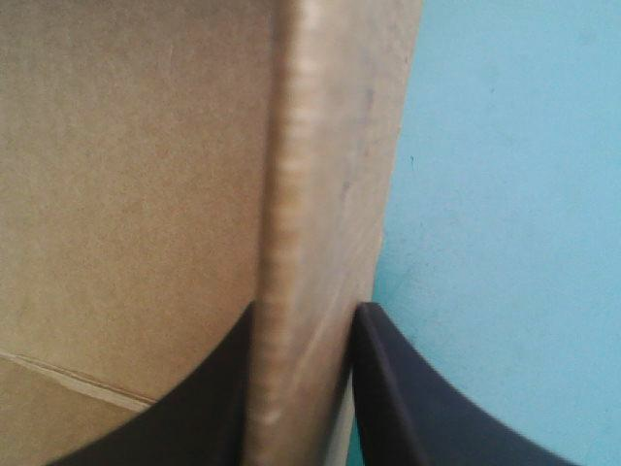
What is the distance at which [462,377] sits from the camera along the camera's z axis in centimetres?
34.3

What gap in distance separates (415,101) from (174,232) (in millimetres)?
299

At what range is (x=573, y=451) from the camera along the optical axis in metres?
0.32

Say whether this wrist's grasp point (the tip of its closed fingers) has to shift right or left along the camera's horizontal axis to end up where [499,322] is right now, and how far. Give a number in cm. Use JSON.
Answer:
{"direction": "right", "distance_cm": 13.6}

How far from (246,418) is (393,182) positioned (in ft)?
1.08

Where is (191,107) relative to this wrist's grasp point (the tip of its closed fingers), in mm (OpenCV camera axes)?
(-39, -65, 30)

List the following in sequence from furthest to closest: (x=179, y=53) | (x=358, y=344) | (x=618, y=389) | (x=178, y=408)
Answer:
(x=618, y=389)
(x=179, y=53)
(x=358, y=344)
(x=178, y=408)

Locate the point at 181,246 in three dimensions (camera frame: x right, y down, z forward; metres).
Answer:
(-0.043, 0.012, 0.161)

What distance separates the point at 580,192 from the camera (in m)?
0.37

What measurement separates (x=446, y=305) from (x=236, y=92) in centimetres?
26.7

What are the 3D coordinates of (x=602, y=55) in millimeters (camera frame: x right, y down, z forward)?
(240, -127, 397)

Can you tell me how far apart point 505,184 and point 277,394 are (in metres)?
0.34

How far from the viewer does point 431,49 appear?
1.377 ft

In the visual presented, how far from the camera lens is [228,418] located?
70mm

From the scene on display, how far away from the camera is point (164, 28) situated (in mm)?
149

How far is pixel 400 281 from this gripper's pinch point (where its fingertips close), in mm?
256

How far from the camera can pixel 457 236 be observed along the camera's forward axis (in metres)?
0.37

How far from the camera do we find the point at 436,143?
39.5cm

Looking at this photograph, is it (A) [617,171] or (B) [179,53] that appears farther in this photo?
(A) [617,171]

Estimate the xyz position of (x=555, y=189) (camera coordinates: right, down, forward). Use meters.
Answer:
(0.189, -0.016, 0.372)

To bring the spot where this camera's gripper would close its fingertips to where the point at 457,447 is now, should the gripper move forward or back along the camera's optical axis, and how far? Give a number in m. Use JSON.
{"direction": "back", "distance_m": 0.059}

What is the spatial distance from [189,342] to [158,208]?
0.05 metres

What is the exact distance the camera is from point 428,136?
0.40 meters

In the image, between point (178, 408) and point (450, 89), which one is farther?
point (450, 89)

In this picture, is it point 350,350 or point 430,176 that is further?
point 430,176

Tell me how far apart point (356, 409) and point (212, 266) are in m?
0.07

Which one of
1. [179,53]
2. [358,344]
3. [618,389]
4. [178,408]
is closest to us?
[178,408]
